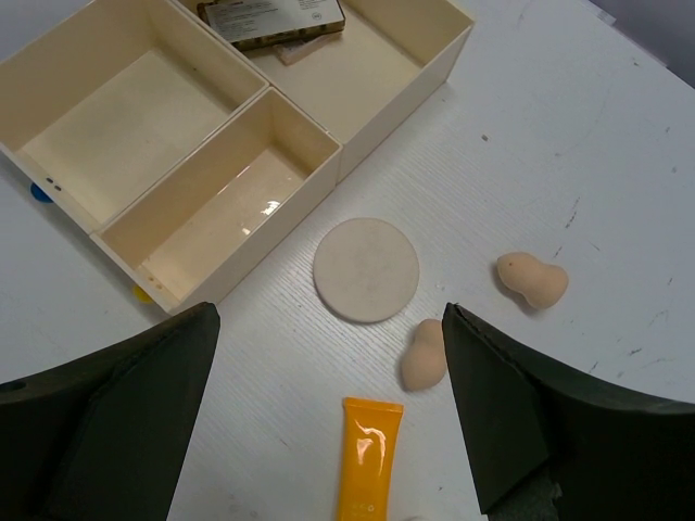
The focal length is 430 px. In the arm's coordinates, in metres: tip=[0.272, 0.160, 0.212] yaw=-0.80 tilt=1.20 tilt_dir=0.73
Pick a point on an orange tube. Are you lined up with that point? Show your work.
Orange tube: pixel (368, 461)
Where the gripper would land, going straight down: (314, 364)
Error right in the picture ≈ 0.041 m
Error up in the picture ≈ -0.071 m
Picture right, in the arm's axes = (cos(yaw), sin(yaw)) = (cos(-0.80), sin(-0.80)) = (0.697, -0.717)
Picture up, in the arm's axes = (-sin(yaw), cos(yaw)) = (0.717, 0.697)
Move = error right · picture right + error up · picture up = 0.041 · (0.697, -0.717) + (-0.071) · (0.717, 0.697) = (-0.022, -0.079) m
New position = tip + move = (0.272, 0.160) + (-0.022, -0.079) = (0.250, 0.081) m
Length of the move = √((-0.022)² + (-0.079)²) = 0.082 m
Lined up (within 0.02 m)? 0.082 ≥ 0.02, so no
